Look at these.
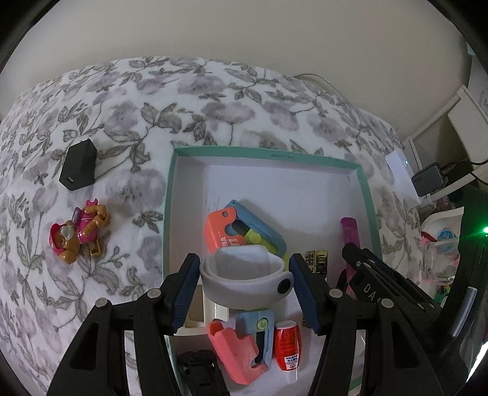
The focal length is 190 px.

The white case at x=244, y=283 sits 9 cm from the camera.
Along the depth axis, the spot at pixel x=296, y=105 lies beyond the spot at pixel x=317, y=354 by 11 cm.
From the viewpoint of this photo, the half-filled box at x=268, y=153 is 19 cm away.
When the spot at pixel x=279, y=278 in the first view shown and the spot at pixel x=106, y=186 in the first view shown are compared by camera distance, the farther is the spot at pixel x=106, y=186 in the first view shown.
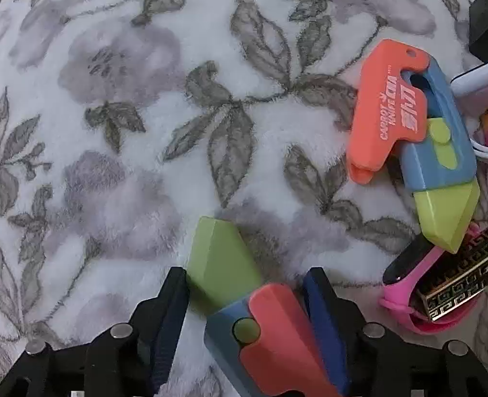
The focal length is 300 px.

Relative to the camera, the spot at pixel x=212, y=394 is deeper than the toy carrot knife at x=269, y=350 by 2 cm.
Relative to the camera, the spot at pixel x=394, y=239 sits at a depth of 12 cm.
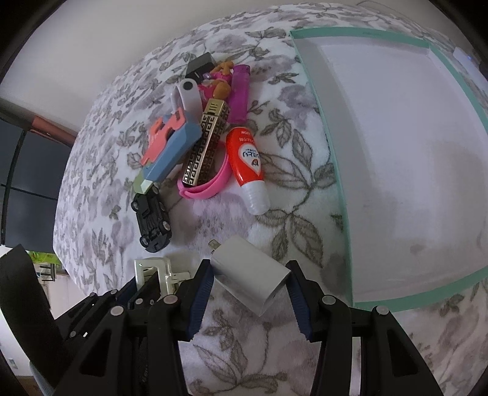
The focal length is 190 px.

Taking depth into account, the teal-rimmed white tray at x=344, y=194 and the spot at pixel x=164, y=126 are 16 cm apart.
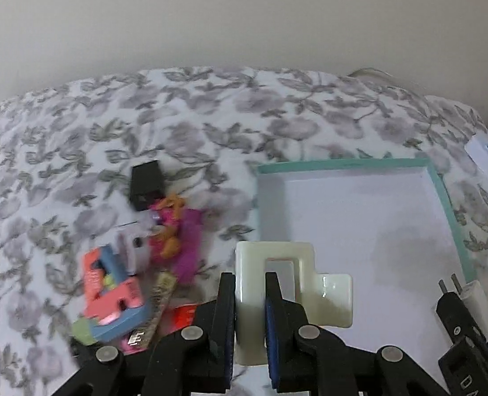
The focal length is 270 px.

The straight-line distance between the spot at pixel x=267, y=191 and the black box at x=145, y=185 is 14 cm.
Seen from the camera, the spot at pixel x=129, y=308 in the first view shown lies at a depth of 6 cm.
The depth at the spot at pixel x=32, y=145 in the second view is 13 cm.
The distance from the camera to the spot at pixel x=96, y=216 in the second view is 13 cm.
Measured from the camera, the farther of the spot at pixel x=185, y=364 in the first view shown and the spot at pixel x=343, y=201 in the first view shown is the spot at pixel x=343, y=201 in the first view shown.
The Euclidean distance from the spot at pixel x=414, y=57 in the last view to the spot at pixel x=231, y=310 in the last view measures 54 cm.
